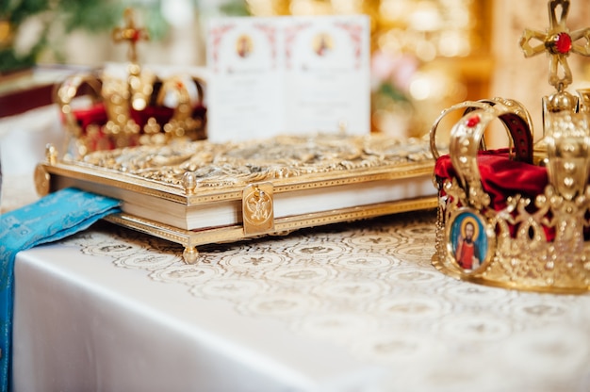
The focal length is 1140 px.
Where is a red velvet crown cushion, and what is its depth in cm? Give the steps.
Location: (500, 176)
Edge pixels: (435, 165), (547, 183)
Size in pixels = √((547 - 435)² + (183 - 165)²) = 113 px
True size ≈ 9.8 cm
Depth = focal length × true size / size in pixels = 1140 × 9.8 / 113 = 98.9 cm
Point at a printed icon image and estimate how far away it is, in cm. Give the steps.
Location: (468, 240)
Edge pixels: (465, 211), (471, 269)
Size in pixels = √((471 - 465)² + (269 - 211)²) = 58 px
True size ≈ 5.2 cm
Depth = focal length × true size / size in pixels = 1140 × 5.2 / 58 = 102.2 cm
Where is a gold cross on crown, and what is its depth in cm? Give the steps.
Location: (130, 35)
Edge pixels: (126, 8), (135, 62)
Size in pixels = √((135 - 126)² + (62 - 8)²) = 55 px
True size ≈ 7.5 cm
Depth = focal length × true size / size in pixels = 1140 × 7.5 / 55 = 155.5 cm
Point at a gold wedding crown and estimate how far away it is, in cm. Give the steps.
Location: (129, 105)
Edge pixels: (61, 110), (203, 97)
Size in pixels = √((203 - 61)² + (110 - 97)²) = 143 px
True size ≈ 19.7 cm
Depth = focal length × true size / size in pixels = 1140 × 19.7 / 143 = 157.0 cm
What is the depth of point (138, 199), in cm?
114.5
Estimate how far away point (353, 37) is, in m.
1.58
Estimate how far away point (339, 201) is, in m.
1.16
